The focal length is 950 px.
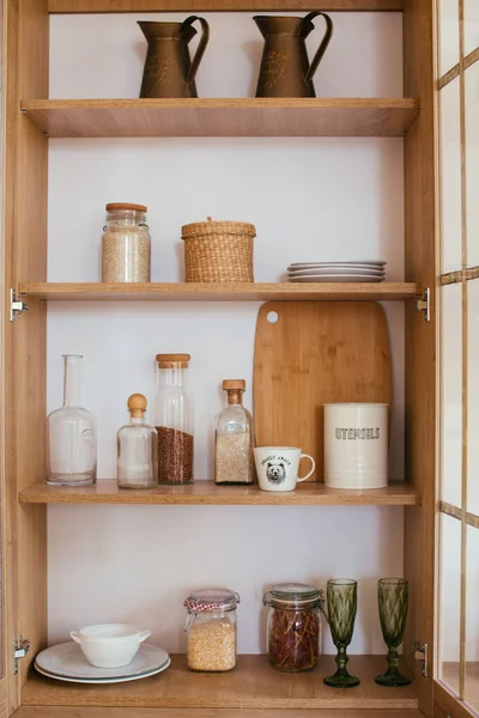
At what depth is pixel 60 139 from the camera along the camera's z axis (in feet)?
8.10

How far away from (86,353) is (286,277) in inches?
21.7

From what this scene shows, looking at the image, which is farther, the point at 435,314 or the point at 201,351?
the point at 201,351

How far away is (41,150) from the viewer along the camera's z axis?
94.5 inches

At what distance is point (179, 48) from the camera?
7.55ft

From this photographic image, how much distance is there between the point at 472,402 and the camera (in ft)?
6.04

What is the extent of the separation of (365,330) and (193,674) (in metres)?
0.94

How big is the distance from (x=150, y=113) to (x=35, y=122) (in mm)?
298

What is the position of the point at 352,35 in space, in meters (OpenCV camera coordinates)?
(0.29, -0.83, 2.44)

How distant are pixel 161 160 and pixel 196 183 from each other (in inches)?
4.3

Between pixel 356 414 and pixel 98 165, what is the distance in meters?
0.93

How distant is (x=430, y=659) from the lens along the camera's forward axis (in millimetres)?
2072

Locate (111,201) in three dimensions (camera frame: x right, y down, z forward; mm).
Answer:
(-329, -407, 2461)

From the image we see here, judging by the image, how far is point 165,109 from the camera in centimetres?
221

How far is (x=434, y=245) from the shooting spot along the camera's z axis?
2.07m

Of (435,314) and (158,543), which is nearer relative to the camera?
(435,314)

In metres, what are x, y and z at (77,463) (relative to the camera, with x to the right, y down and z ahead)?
(-0.39, 0.25, 2.31)

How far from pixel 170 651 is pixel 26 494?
602 millimetres

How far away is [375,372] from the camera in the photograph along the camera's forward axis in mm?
2426

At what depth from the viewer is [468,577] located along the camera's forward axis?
1.86m
